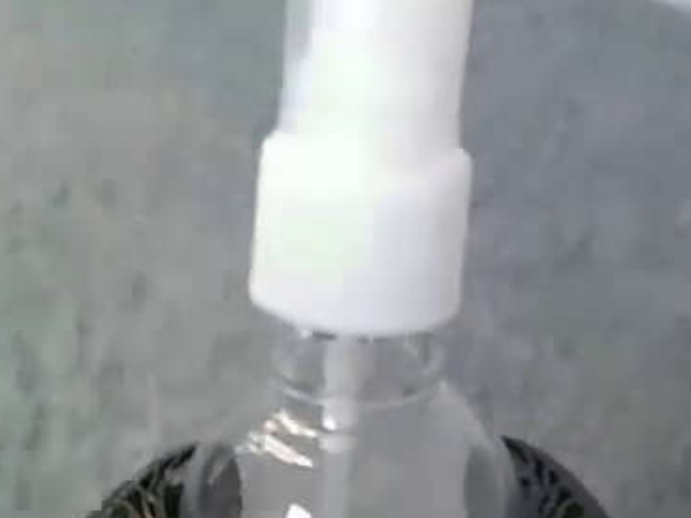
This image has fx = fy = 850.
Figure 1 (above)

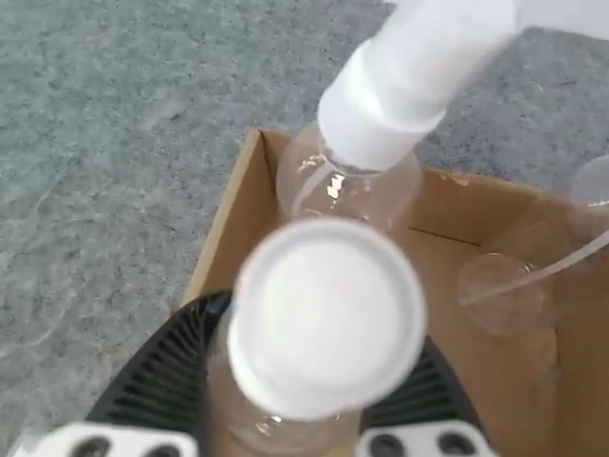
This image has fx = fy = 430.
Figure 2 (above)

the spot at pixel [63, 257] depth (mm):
221
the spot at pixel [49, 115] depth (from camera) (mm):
258
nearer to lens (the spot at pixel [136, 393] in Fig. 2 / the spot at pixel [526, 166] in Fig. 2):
spot at pixel [136, 393] in Fig. 2
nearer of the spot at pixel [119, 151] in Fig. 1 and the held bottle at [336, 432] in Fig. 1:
held bottle at [336, 432] in Fig. 1
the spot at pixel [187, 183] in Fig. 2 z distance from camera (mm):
245
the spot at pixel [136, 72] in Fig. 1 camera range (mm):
419
